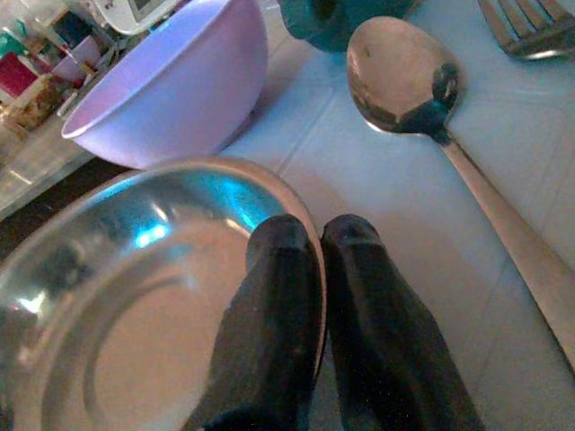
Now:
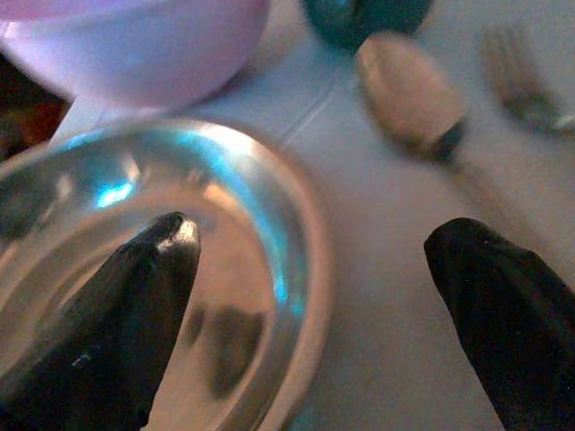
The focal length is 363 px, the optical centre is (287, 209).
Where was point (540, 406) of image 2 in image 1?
on the gripper
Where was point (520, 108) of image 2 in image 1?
[519, 45]
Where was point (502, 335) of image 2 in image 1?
on the gripper
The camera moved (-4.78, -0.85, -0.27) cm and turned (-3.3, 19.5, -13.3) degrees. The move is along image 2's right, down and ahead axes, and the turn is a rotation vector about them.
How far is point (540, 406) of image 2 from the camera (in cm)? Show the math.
Match in image 1: it moves with the camera, so can't triangulate
Depth by eye ~ 6.3 cm
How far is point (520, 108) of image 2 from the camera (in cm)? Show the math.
Match in image 1: (519, 45)
Lens distortion: small
With the camera's turn undone = (519, 45) rotated by (3.3, -19.5, 13.3) degrees = (403, 84)
Parallax in x = 403 - 520 = -117 px
Pixels from centre = 403 - 287 = 116 px
Depth = (focal length * move right - pixels from centre * move ahead) / parallax = (363 * (-4.78) - 116 * (-0.27)) / (-117) = (-1735.14 - (-31.32)) / (-117) = -1703.82 / (-117) = 14.6 cm
